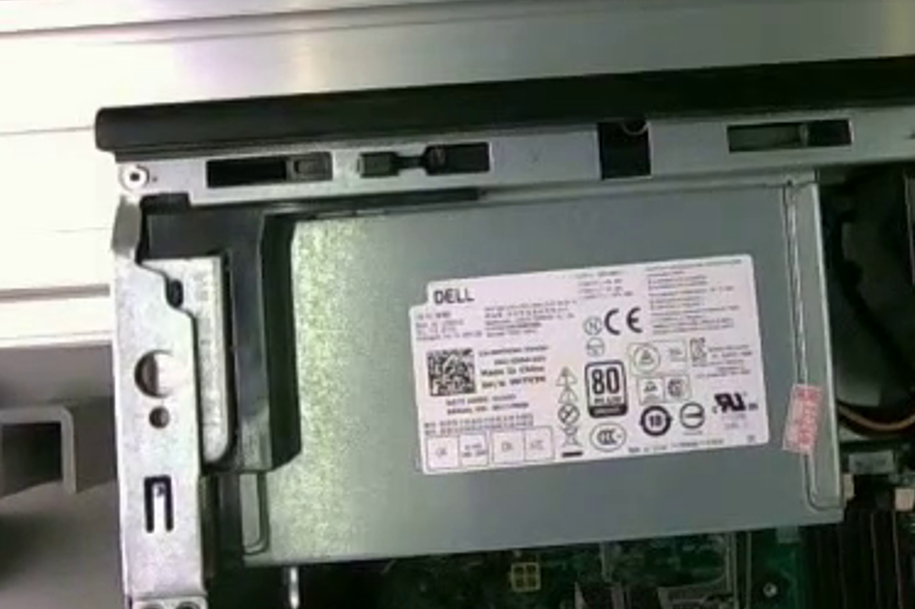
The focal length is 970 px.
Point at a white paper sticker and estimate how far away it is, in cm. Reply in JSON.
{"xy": [632, 360], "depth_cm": 21.6}
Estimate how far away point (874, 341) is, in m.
0.366
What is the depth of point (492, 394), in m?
0.215
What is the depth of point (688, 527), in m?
0.215
